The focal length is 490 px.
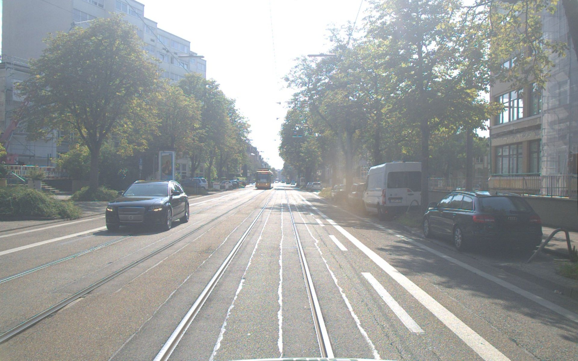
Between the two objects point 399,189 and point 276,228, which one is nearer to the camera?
point 276,228

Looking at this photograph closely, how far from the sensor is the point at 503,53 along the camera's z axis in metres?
11.8

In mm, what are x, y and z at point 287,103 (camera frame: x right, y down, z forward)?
(-544, -5837, 40394)

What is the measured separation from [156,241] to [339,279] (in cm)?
619

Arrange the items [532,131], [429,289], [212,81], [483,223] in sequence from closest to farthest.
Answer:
[429,289]
[483,223]
[532,131]
[212,81]

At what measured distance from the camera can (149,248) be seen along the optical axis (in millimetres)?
10686

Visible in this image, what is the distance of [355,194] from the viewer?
101 feet

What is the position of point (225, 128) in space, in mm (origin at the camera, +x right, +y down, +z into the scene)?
(-8874, -6084, 63658)

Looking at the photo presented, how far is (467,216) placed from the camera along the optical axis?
11578 mm

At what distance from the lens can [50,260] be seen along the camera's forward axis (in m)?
8.96

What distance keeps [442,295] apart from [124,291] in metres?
4.31

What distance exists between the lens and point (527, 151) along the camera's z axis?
121ft

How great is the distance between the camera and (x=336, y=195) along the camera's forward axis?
40558mm

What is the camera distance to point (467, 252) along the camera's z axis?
38.3 ft

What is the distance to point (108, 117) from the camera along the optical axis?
93.0ft

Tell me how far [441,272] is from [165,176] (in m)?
39.3

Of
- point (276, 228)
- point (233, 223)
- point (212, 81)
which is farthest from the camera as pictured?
point (212, 81)

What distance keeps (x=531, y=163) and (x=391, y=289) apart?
34.2 m

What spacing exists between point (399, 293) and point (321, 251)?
13.6ft

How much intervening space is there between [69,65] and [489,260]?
24.9 meters

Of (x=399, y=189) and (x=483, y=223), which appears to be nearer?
(x=483, y=223)

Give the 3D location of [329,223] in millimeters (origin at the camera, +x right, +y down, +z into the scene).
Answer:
(1270, 1591, 17439)

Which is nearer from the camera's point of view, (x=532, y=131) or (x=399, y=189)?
(x=399, y=189)
